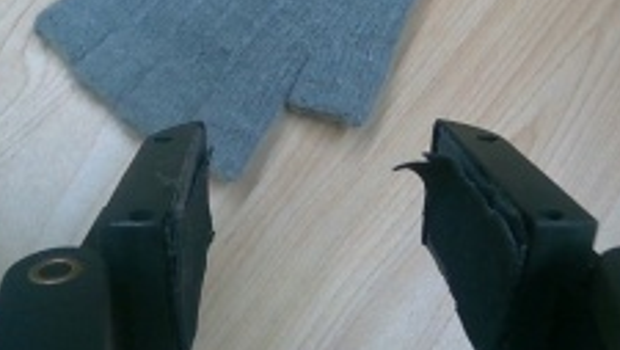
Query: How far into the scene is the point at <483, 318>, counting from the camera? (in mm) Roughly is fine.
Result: 89 millimeters
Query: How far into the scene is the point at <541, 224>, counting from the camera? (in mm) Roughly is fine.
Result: 77 millimeters
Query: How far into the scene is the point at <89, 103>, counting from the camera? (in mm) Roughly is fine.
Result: 205 millimeters
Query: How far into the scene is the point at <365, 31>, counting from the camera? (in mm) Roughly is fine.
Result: 211 millimeters
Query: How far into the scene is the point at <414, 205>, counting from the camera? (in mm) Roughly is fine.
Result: 209 millimeters
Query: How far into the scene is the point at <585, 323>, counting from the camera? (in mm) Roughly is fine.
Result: 77 millimeters
